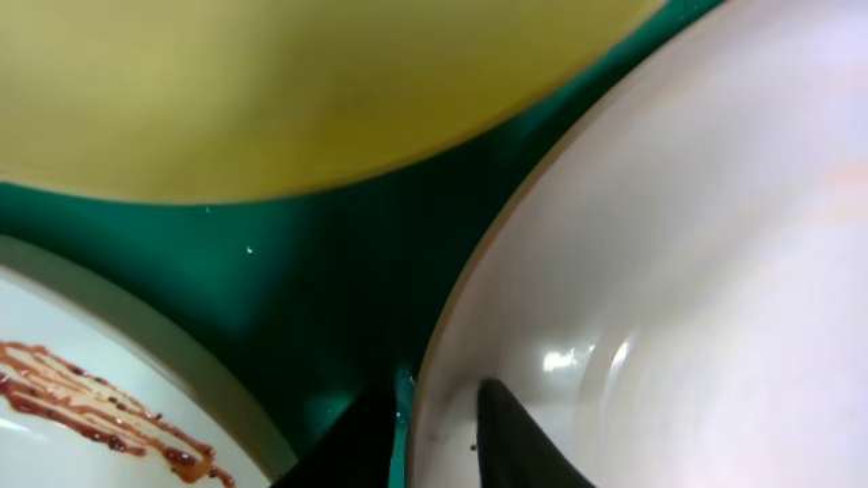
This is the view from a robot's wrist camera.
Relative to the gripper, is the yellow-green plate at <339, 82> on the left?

yes

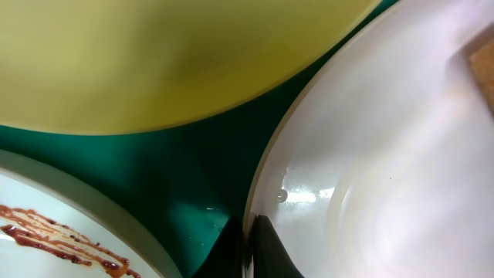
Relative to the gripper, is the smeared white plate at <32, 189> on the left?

yes

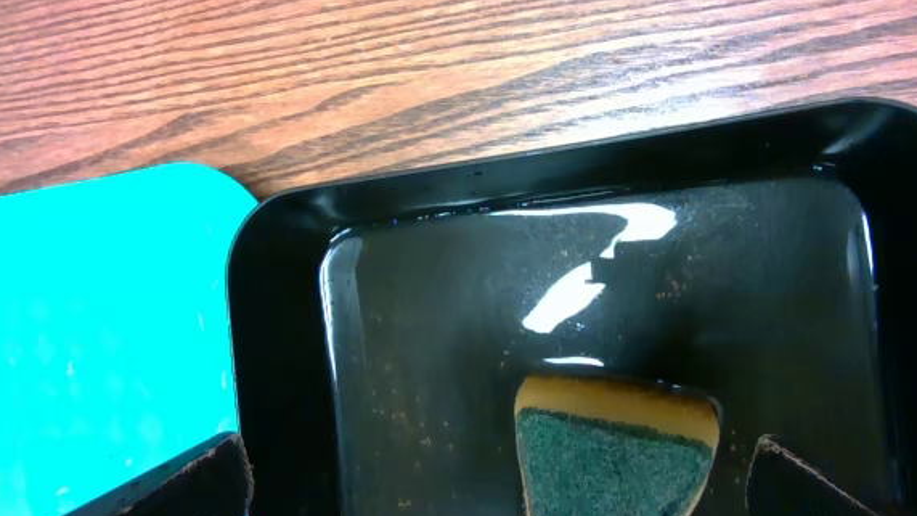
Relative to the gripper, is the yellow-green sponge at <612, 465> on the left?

no

